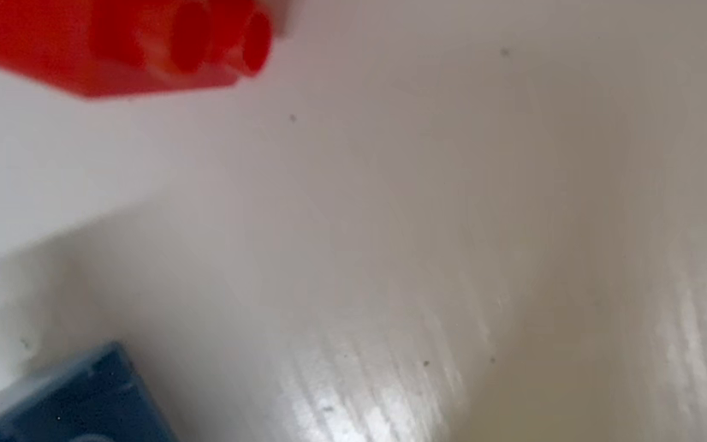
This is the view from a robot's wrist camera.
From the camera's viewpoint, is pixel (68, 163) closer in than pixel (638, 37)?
no

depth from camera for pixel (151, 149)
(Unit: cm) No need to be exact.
10 cm

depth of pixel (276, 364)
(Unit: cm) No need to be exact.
10 cm

